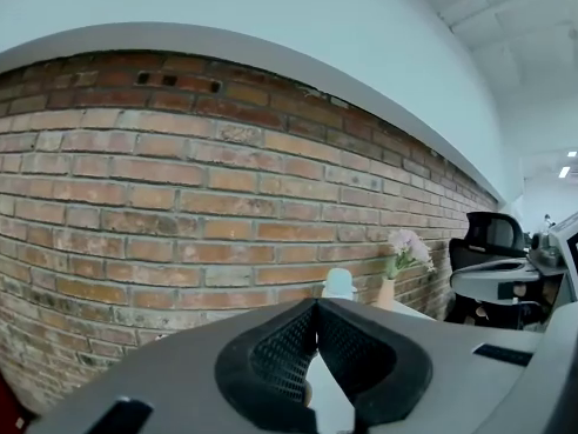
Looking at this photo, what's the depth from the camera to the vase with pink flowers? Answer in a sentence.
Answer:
The vase with pink flowers has a depth from the camera of 49.9 centimeters.
